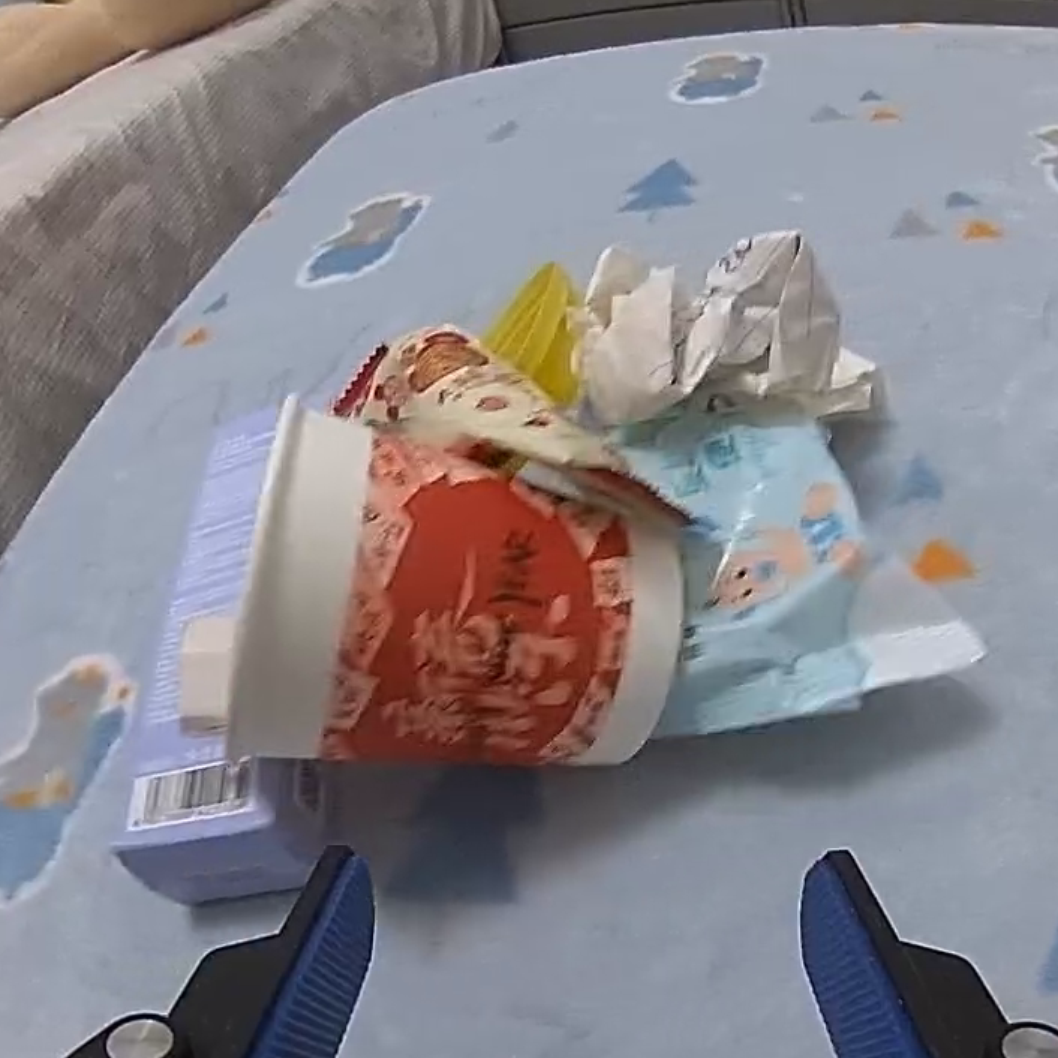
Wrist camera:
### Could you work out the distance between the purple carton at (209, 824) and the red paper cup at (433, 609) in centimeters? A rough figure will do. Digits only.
7

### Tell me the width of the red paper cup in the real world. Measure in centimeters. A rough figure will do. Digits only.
6

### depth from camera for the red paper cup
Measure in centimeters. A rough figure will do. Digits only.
15

